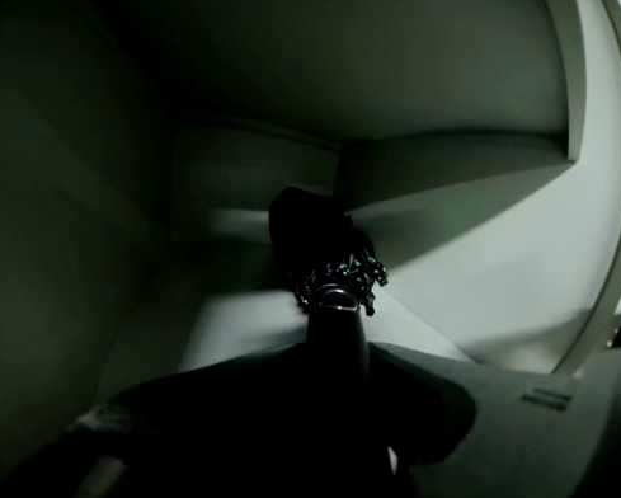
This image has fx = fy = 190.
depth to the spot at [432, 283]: 17.9 cm
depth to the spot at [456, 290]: 15.5 cm
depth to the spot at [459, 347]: 14.9 cm
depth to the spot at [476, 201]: 13.6 cm
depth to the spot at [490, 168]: 12.1 cm
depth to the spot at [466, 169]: 14.2 cm
